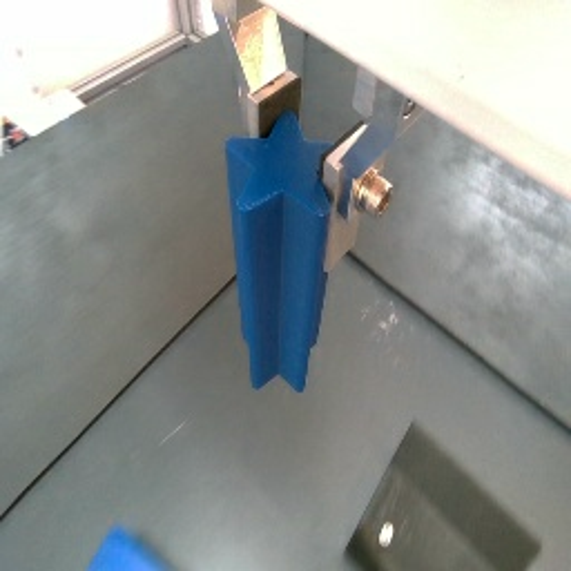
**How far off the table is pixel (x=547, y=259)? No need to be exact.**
Its height is 3 inches.

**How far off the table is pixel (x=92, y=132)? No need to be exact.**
Its height is 6 inches.

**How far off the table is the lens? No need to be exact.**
It's 14 inches up.

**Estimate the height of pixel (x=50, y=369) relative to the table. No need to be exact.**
Its height is 2 inches.

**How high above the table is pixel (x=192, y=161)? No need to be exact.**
It's 4 inches up.

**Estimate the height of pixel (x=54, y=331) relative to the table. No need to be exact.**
It's 3 inches up.

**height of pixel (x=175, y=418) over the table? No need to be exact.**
Its height is 0 inches.

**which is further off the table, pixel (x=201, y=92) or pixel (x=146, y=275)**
It's pixel (x=201, y=92).

